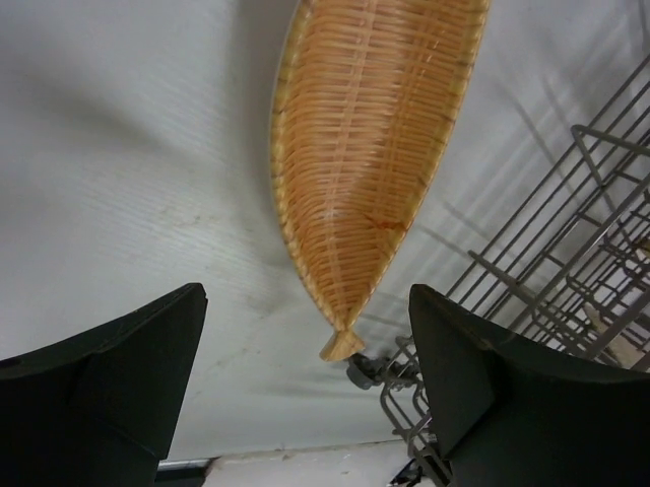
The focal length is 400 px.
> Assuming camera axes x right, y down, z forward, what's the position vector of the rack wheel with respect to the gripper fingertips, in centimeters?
(4.0, 8.9, 19.2)
